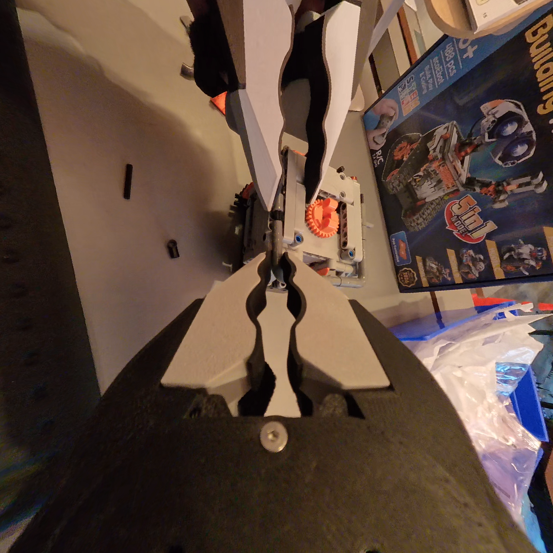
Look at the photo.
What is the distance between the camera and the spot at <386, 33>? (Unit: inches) ~20.0 inches
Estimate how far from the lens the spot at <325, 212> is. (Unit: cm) ~17.6 centimeters
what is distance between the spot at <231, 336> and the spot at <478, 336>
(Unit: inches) ~12.0 inches
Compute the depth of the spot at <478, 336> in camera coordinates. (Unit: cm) ~25.9 centimeters
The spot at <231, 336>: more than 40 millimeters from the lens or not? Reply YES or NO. YES
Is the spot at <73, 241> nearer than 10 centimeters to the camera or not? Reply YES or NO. NO
